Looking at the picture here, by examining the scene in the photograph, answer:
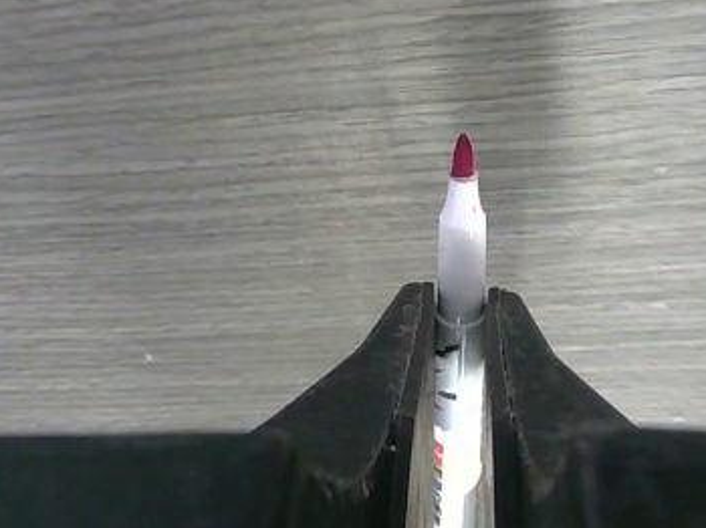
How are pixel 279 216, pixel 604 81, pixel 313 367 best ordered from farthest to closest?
1. pixel 313 367
2. pixel 279 216
3. pixel 604 81

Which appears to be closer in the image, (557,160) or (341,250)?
(557,160)

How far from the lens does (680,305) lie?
17.5cm

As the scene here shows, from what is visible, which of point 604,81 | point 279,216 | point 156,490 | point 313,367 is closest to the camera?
point 156,490

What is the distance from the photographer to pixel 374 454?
7.4 centimetres

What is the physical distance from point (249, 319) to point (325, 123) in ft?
0.18

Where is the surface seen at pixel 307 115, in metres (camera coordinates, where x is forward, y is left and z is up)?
(0.168, 0.009, 0.031)

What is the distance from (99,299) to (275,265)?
46 mm

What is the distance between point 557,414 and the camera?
86mm

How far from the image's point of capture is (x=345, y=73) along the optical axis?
0.16 m

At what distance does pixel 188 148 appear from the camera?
177mm

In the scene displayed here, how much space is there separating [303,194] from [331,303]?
2.9cm

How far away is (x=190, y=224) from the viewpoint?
0.614ft

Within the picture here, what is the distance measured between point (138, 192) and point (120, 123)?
1.6cm

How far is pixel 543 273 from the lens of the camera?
0.582ft

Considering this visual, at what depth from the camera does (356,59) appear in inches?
6.27

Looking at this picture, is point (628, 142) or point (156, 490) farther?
point (628, 142)

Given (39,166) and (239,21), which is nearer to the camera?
(239,21)

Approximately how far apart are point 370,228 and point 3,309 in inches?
3.83

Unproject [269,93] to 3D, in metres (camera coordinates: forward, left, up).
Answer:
(0.167, 0.017, 0.036)

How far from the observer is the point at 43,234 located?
0.642ft

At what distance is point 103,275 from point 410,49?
0.09m

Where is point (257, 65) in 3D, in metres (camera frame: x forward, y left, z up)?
(0.164, 0.019, 0.041)
